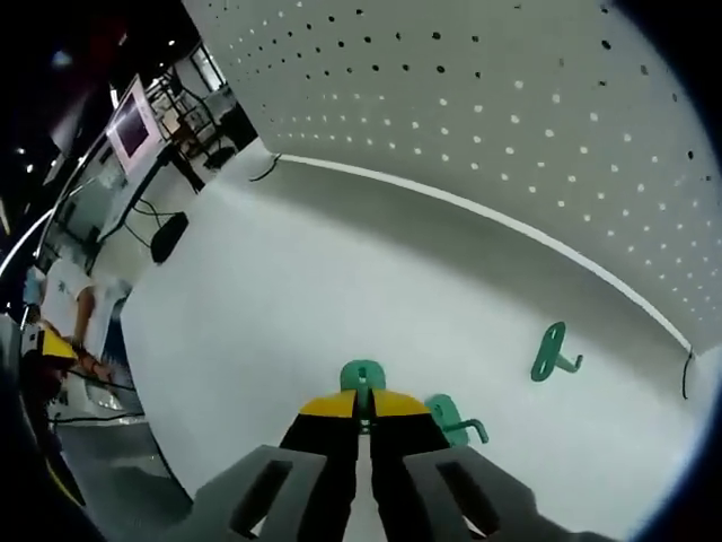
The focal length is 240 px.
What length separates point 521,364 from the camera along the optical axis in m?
0.13

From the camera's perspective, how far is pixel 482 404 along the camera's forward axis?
0.13 m

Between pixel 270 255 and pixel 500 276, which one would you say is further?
pixel 270 255

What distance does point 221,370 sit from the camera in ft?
0.61

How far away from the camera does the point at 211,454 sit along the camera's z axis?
14.6cm

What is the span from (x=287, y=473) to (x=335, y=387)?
0.11 meters

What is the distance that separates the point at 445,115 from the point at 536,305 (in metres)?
0.16

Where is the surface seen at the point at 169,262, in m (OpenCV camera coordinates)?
(-0.318, -0.027, 0.293)

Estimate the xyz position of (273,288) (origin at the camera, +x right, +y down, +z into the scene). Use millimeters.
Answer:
(-86, 9, 213)

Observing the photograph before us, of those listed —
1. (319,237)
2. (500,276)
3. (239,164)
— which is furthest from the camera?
(239,164)

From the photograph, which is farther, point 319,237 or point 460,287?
point 319,237

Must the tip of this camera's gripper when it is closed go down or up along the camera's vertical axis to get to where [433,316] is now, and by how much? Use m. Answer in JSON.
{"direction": "up", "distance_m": 0.028}

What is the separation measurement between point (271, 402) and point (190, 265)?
0.23 m

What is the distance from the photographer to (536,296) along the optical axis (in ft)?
0.50

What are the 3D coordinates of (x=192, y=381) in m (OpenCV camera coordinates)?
(-0.182, 0.108, 0.187)

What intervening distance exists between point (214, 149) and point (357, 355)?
12.695 ft

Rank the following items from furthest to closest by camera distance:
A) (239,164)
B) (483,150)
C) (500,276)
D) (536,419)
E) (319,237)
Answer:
(239,164) > (319,237) > (500,276) > (483,150) > (536,419)

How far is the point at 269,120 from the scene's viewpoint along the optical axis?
24.9 centimetres

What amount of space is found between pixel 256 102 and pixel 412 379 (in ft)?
1.17

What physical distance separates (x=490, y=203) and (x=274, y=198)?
0.817 ft

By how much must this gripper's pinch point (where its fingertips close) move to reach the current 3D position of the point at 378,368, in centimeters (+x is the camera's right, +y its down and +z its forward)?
(-0.4, -0.7, -0.4)

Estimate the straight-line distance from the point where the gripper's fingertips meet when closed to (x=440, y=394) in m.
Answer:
0.04

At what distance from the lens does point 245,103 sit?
235 mm

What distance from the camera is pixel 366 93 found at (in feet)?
0.50

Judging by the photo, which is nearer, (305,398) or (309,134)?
(305,398)

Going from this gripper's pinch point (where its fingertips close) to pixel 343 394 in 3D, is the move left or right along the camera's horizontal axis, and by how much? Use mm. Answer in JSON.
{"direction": "left", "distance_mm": 21}

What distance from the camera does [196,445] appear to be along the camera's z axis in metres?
0.15
